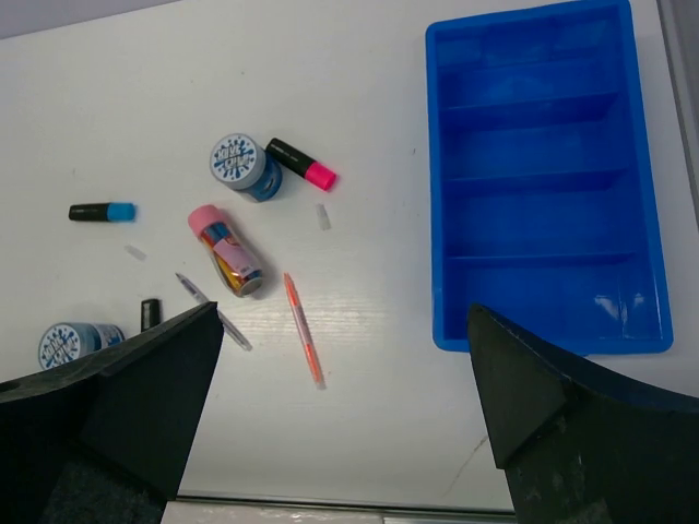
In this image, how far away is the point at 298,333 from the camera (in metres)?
0.52

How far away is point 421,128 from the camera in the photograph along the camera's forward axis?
1.739 feet

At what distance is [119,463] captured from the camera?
88mm

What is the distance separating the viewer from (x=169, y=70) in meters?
0.63

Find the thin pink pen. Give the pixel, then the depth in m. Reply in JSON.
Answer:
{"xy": [306, 342], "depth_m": 0.509}

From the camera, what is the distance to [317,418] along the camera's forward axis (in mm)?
492

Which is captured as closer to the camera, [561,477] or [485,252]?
[561,477]

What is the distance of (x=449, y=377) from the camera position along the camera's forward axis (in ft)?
1.54

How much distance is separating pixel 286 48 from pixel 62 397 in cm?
61.6

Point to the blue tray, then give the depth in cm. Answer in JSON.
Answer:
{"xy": [439, 197], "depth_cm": 42.2}

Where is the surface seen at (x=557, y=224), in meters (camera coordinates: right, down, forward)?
(0.218, -0.038, 0.469)

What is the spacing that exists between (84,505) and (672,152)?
571 mm

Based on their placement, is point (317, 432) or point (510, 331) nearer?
point (510, 331)

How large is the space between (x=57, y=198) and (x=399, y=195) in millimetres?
515

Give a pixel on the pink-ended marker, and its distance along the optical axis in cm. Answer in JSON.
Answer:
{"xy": [300, 164], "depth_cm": 54.0}

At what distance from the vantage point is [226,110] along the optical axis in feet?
1.96

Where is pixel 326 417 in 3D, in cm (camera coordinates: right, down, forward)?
(-3.8, 18.2, 49.0)

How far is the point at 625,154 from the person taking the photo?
41.7 centimetres

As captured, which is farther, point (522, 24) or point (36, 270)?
point (36, 270)

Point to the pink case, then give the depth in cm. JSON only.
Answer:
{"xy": [226, 251], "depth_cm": 50.9}

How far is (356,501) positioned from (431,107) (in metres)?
0.43
